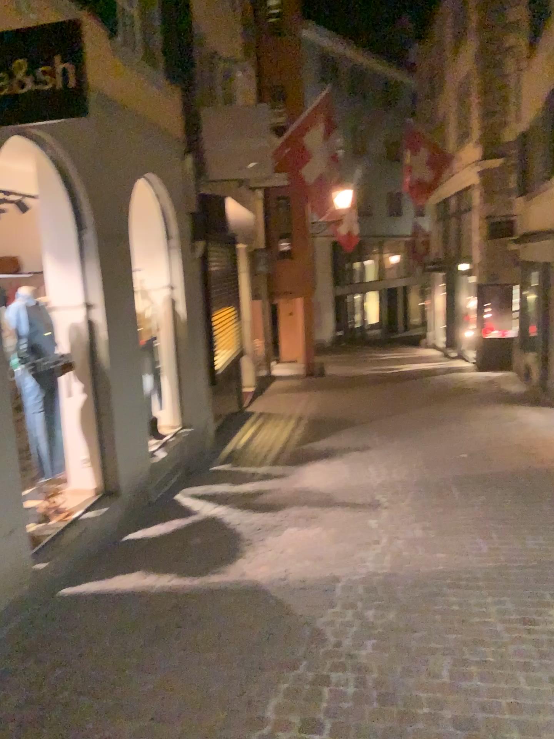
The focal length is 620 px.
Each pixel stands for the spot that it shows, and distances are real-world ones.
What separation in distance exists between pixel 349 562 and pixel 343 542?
33 cm

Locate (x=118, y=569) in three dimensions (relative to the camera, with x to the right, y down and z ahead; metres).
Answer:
(-1.02, 1.34, 3.97)

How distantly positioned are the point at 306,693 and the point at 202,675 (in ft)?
1.59

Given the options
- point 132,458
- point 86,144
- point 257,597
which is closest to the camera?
point 257,597

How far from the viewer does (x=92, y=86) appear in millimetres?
4691

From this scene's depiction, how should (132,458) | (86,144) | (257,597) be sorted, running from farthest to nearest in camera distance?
(132,458) → (86,144) → (257,597)

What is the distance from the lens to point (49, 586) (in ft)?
12.2

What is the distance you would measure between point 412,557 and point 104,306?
2842 millimetres

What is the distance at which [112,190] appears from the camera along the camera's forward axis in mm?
4746

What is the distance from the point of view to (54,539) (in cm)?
395

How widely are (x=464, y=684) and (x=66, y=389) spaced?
315cm

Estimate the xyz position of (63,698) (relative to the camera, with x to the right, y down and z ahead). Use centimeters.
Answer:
(-91, 145, 265)

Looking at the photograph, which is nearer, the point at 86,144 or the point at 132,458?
the point at 86,144

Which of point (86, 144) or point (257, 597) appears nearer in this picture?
point (257, 597)

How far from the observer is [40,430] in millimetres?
4098

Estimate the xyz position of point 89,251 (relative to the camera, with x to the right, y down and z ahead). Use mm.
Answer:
(-1366, -808, 4516)

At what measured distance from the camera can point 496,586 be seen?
3.62 m

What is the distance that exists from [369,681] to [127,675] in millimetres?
1095

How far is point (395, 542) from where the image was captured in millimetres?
4293

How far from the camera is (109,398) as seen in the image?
4734 millimetres

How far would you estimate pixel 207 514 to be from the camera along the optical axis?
4.96 m

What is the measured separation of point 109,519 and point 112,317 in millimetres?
1528
